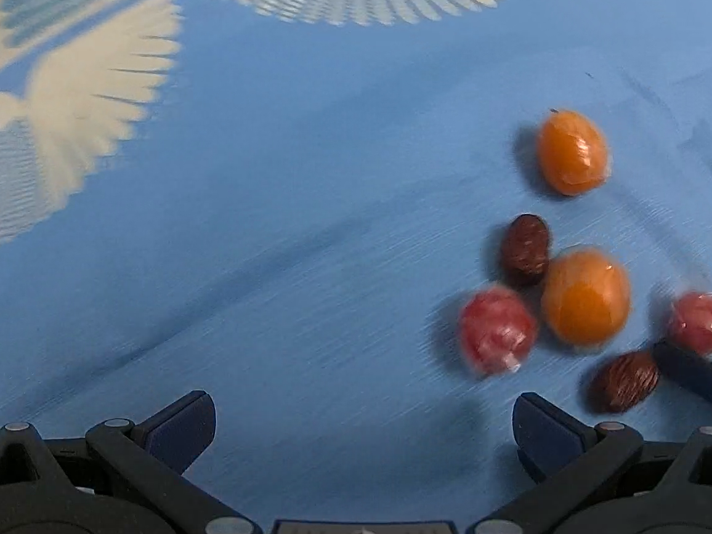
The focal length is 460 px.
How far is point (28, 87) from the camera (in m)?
0.245
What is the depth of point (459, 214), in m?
0.203
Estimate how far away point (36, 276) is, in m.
0.203
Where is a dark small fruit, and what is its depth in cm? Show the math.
Pixel: (526, 242)
Opposite edges: (500, 247), (549, 252)
Size in the image = √((549 - 500)² + (252 - 247)²) = 49 px
Real size ≈ 2.1 cm
Depth = focal length · real size / size in the image = 460 · 2.1 / 49 = 19.7 cm
